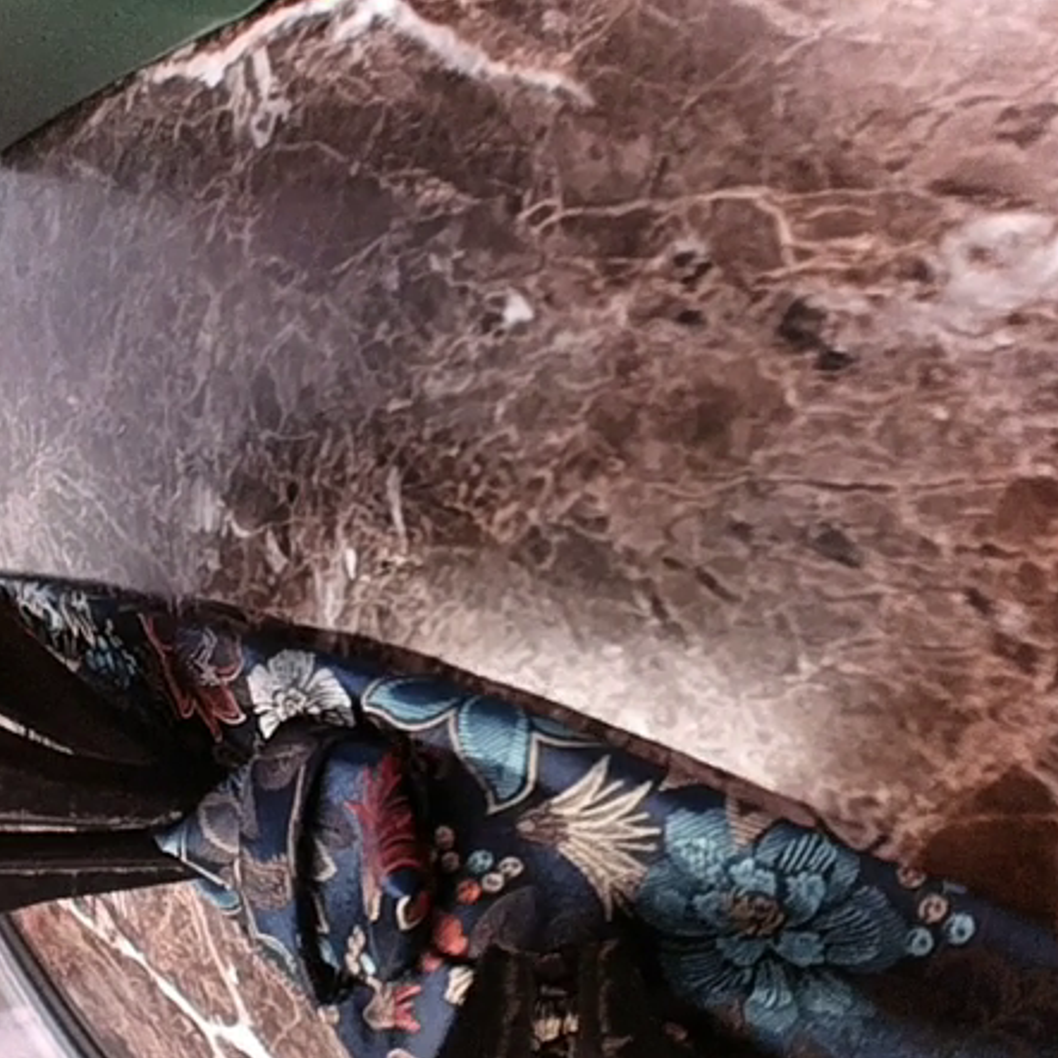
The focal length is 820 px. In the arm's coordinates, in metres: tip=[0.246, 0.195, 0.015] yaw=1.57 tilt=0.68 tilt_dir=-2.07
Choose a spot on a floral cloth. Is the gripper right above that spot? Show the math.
Floral cloth: pixel (400, 822)
Going straight down, the gripper lands at: (553, 977)
Error right in the image ~ -0.022 m
Error up in the image ~ 0.017 m
Image right, in the arm's axes = (cos(yaw), sin(yaw)) = (cos(1.57), sin(1.57)) = (0.001, 1.000)
Image up, in the arm's axes = (-sin(yaw), cos(yaw)) = (-1.000, 0.001)
Move = error right * image right + error up * image up = -0.022 * (0.001, 1.000) + 0.017 * (-1.000, 0.001) = (-0.017, -0.022) m
Goal = tip + move = (0.246, 0.195) + (-0.017, -0.022) = (0.229, 0.173) m
Length of the move = sqrt((-0.017)**2 + (-0.022)**2) = 0.028 m
Lined up (within 0.02 m)? 0.028 >= 0.02, so no
